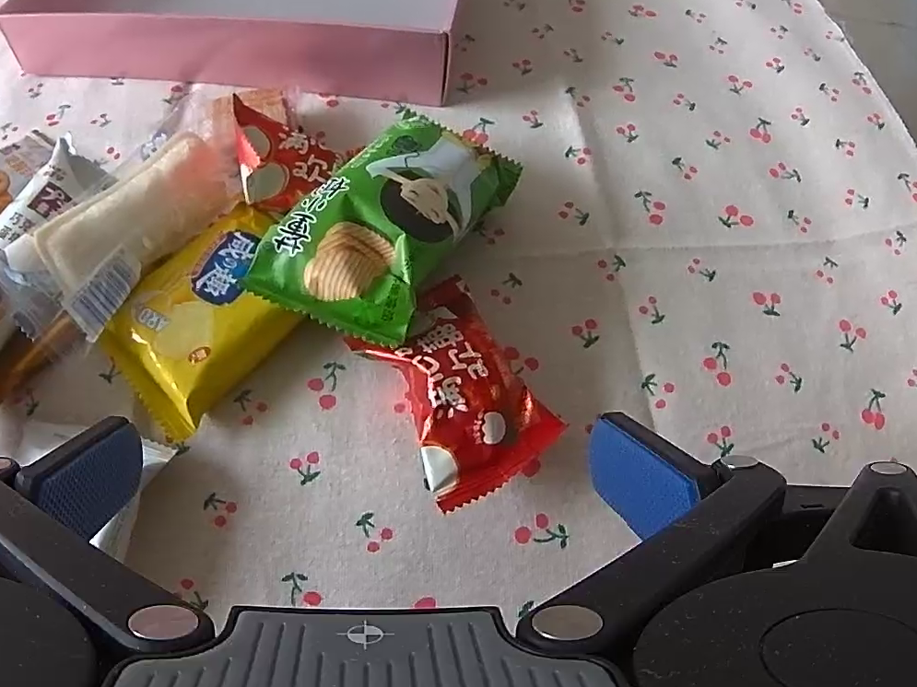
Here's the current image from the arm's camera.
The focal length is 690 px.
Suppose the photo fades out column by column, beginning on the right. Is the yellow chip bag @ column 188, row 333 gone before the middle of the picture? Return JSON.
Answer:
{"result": "no"}
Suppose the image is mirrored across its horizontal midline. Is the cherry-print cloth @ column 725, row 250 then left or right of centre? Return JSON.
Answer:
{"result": "right"}
